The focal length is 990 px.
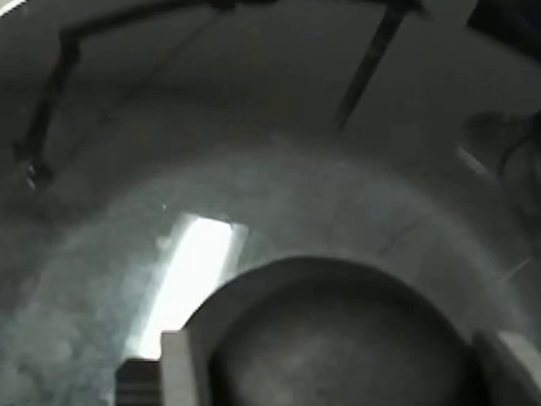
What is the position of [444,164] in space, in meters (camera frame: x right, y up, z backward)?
(0.041, 0.009, -0.245)

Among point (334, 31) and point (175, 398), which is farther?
point (334, 31)

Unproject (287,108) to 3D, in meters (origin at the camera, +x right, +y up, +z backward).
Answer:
(0.004, 0.022, -0.243)

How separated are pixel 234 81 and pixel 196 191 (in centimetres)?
2.8

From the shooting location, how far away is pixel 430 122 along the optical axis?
24.5 cm

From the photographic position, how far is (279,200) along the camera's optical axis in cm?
24.0

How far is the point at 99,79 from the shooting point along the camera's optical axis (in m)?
0.236

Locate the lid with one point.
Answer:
(45,320)

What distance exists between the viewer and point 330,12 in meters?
0.239

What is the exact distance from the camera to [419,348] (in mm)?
168

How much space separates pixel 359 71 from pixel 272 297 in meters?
0.086

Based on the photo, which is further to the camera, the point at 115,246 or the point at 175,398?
the point at 115,246

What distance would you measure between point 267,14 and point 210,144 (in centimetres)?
3.3

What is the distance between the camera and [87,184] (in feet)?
0.774

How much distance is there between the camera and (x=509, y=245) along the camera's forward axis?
0.802ft

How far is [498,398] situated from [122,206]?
0.108m

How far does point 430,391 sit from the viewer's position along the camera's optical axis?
6.41 inches
